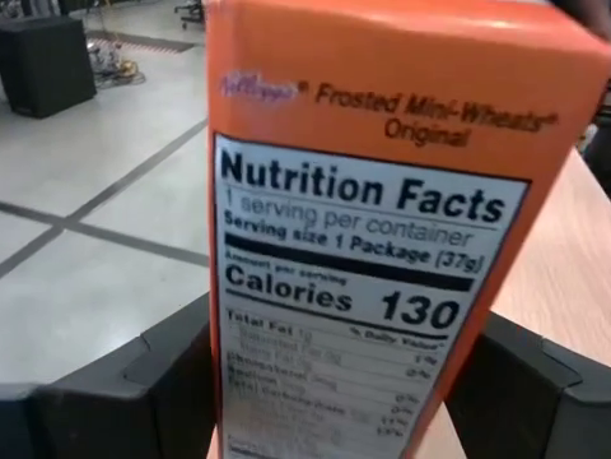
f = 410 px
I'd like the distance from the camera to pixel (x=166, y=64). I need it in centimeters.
421.7 centimeters.

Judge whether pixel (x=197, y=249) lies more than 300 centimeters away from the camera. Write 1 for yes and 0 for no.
0

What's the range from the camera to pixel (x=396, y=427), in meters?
0.078 meters.

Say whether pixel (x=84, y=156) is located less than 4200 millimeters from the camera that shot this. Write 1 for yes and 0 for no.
1

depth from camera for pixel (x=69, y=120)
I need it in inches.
112.6 inches.

